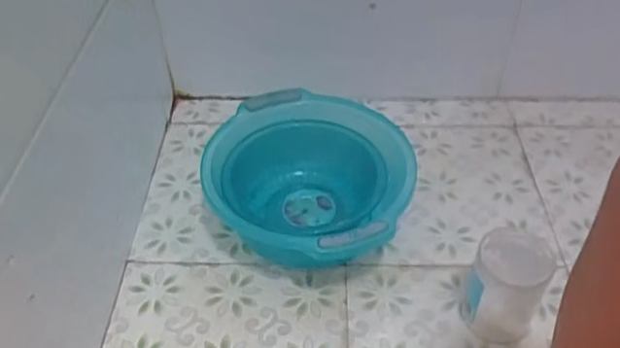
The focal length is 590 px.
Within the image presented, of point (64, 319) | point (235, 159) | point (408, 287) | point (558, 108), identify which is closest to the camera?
point (64, 319)

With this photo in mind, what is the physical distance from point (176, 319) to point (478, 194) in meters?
0.487

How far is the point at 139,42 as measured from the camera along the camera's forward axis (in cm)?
103.6

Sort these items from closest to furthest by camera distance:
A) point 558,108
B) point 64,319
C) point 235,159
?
point 64,319 < point 235,159 < point 558,108

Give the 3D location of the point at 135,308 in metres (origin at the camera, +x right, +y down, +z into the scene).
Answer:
(-0.233, 0.180, 0.793)

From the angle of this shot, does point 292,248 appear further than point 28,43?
No

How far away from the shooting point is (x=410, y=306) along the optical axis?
77.6 cm

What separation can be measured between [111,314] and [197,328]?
118 mm

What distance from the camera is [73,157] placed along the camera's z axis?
2.873ft

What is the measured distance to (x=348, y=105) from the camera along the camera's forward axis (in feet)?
3.095

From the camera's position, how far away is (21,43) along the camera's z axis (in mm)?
1074

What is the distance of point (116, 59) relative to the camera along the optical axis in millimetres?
1035

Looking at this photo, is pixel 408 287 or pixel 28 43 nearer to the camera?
pixel 408 287

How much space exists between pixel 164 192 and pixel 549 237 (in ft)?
1.959

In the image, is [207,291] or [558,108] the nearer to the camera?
[207,291]

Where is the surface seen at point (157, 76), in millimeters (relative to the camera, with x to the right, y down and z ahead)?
(-284, -183, 1107)

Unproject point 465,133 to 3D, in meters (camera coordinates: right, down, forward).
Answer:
(0.270, -0.070, 1.033)

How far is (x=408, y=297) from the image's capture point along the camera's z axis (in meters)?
0.788

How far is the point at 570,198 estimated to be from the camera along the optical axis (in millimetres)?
912

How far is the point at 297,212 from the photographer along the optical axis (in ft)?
2.985

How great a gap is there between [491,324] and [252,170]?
16.46 inches

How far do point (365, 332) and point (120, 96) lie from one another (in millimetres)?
620

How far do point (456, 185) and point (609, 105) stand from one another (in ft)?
1.158
